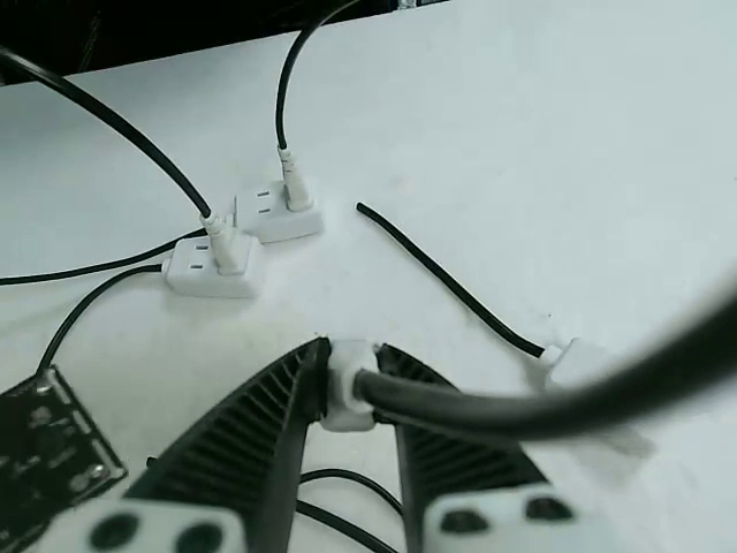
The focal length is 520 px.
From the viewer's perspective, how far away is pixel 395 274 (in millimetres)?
272

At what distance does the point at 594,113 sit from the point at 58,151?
13.75 inches

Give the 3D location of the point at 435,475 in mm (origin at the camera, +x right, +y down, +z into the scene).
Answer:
(9, 33, 87)

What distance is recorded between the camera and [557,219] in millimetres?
273

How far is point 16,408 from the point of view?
0.409ft

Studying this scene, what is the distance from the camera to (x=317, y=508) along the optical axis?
22.1cm

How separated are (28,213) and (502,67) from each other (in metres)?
0.32

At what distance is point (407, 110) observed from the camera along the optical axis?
0.33 meters

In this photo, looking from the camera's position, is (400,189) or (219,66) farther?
(219,66)

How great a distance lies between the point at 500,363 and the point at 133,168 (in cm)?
26.1

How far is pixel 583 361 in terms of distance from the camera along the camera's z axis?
0.22m

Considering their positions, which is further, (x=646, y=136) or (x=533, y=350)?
(x=646, y=136)

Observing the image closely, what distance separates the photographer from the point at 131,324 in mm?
282

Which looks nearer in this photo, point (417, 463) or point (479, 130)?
point (417, 463)

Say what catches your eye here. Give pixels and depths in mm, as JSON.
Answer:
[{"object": "small white two-prong plug", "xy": [342, 401], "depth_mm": 123}]

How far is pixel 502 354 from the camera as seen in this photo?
24.4cm

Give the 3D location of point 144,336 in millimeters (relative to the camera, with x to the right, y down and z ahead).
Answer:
(-125, 32, 277)

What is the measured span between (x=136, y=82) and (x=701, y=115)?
370 mm
